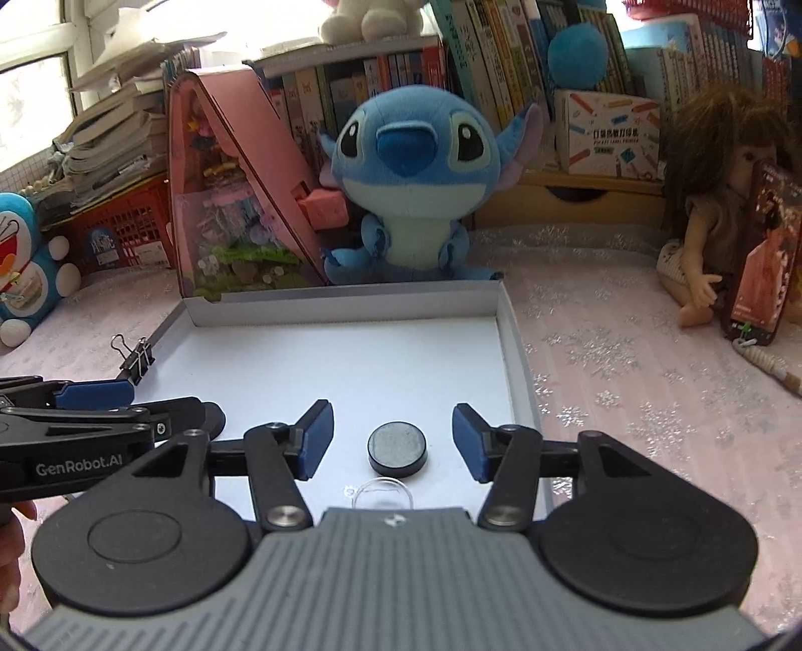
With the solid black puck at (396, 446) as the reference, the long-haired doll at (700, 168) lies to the right in the picture.
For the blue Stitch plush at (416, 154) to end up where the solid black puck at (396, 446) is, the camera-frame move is 0.6 inches left, 7.7 inches down and 2.4 inches back.
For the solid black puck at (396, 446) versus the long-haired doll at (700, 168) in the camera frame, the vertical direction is down.
